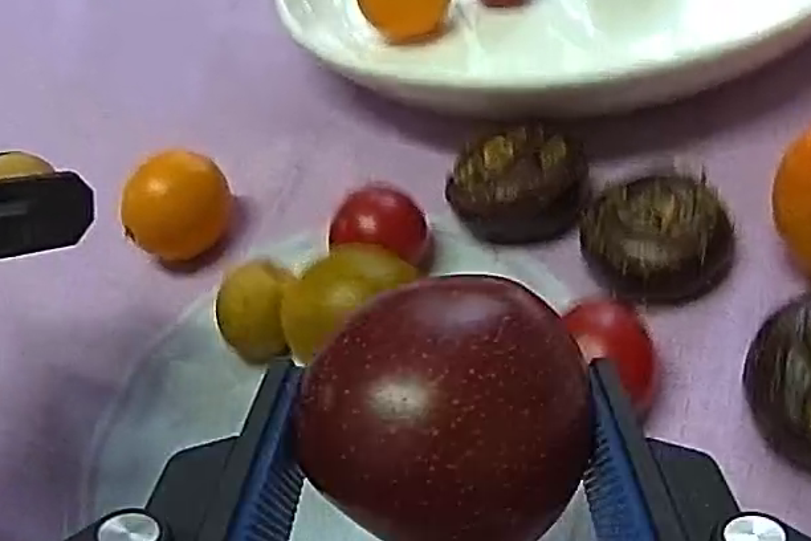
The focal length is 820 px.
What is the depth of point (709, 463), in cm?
8.9
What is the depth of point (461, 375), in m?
0.098
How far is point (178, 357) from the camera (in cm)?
24.3
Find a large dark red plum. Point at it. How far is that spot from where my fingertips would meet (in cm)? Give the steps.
Where the fingertips would meet: at (450, 399), depth: about 12.9 cm
Large dark red plum: at (448, 419), depth: about 9.6 cm
Forward = object depth - fingertip depth = 9.6 - 12.9 = -3.3 cm
Right of the fingertips: about -0.1 cm
Down from the fingertips: about -0.7 cm
Straight-line distance = sqrt(forward^2 + right^2 + down^2) = sqrt((-3.3)^2 + (-0.1)^2 + (-0.7)^2) = 3.4 cm
